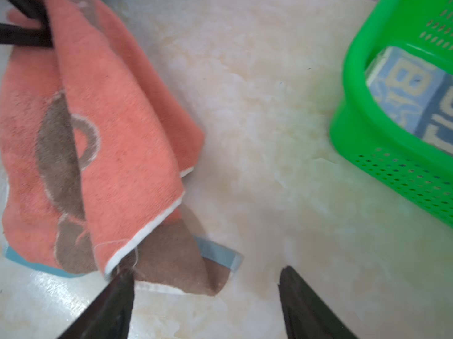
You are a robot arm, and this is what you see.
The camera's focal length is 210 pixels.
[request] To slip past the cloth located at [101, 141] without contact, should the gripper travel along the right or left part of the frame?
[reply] right
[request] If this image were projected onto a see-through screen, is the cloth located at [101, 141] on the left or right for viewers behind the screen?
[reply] right
